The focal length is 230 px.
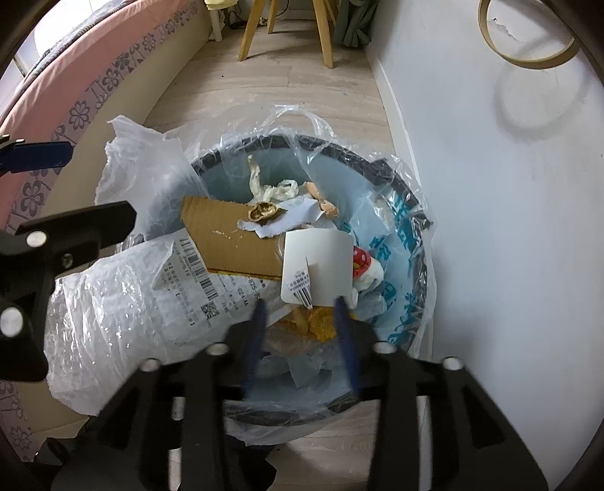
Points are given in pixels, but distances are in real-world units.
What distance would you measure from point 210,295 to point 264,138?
0.133 metres

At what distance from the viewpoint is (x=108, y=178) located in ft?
0.346

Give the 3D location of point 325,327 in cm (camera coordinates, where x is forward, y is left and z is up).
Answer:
(16.8, -1.9, -5.9)

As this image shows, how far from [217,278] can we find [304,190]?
12.3cm

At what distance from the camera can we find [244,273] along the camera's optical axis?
6.14 inches

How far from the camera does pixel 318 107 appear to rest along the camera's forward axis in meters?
0.603

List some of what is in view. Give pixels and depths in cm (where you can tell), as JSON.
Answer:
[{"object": "red-and-white spotted wrapper", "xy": [362, 261], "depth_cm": 19.1}, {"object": "walnut shell", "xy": [264, 212], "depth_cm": 18.0}, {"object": "white wall", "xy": [510, 264]}, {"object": "trash bin", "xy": [421, 272], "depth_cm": 15.3}, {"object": "barcode label", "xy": [301, 287], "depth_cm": 15.9}, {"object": "clear plastic liner", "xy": [151, 162]}]

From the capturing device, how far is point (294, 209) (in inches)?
7.77

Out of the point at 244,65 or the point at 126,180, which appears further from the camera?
the point at 244,65

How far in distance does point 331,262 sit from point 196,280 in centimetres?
9.5

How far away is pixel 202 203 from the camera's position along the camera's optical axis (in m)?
0.163

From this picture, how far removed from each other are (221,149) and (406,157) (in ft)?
1.618

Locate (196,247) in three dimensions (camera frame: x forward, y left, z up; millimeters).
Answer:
(149, 72, 2)

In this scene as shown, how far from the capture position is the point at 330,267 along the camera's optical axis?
0.540 ft

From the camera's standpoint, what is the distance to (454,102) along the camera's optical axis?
0.279 metres

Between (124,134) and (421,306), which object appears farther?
(421,306)

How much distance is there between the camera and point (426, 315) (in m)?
0.142

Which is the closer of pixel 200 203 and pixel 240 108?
pixel 200 203
